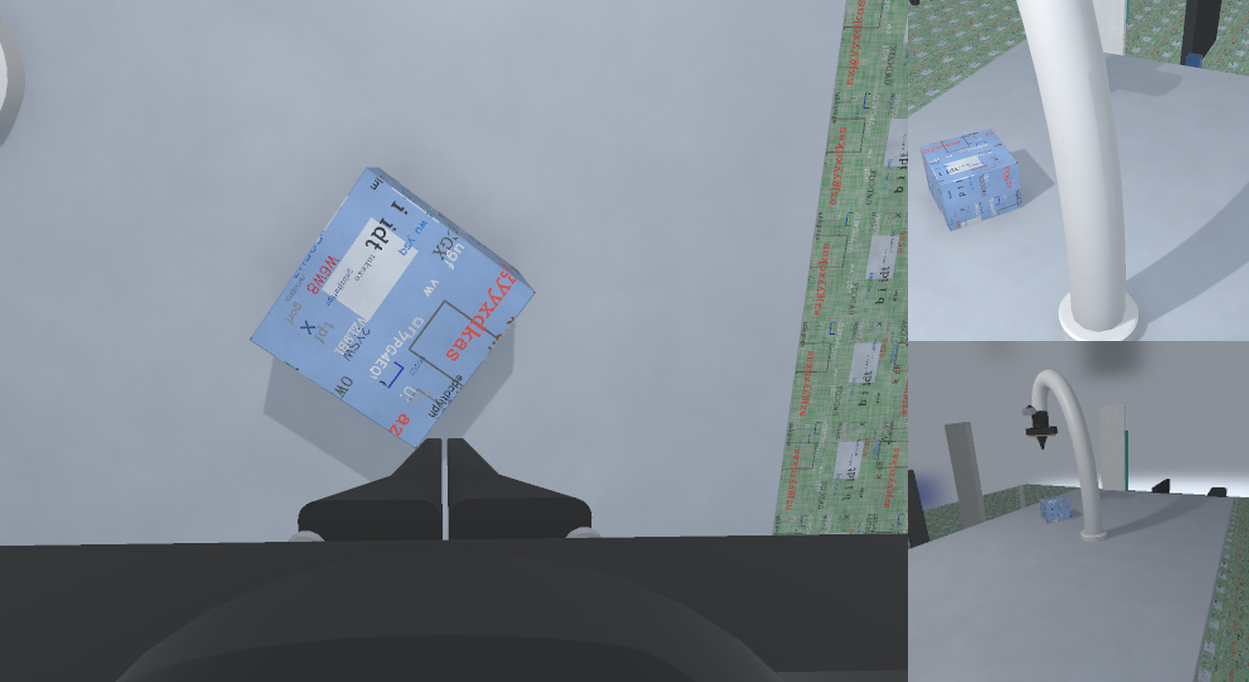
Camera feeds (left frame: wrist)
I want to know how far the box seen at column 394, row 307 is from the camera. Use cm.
34.9 cm.
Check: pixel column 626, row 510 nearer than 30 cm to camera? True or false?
False.
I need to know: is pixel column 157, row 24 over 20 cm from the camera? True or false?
True.
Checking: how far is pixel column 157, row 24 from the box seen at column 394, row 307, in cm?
21.9 cm.
